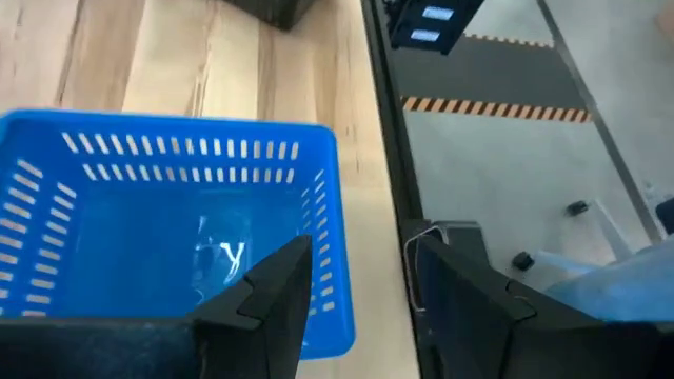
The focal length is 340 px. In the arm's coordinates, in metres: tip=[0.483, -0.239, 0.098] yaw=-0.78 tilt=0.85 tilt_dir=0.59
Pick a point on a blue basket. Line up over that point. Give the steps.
Blue basket: at (158, 237)
Going straight down, the gripper lands at: (337, 286)
Error right in the picture ≈ -0.097 m
Error up in the picture ≈ 0.035 m
Picture right, in the arm's axes = (cos(yaw), sin(yaw)) = (cos(-0.78), sin(-0.78)) = (0.711, -0.703)
Picture up, in the arm's axes = (-sin(yaw), cos(yaw)) = (0.703, 0.711)
Move = error right × picture right + error up × picture up = -0.097 × (0.711, -0.703) + 0.035 × (0.703, 0.711) = (-0.044, 0.093) m
New position = tip + move = (0.483, -0.239) + (-0.044, 0.093) = (0.439, -0.146) m
Length of the move = √((-0.044)² + 0.093²) = 0.103 m
Lined up before moving (within 0.02 m)? 0.103 ≥ 0.02, so no
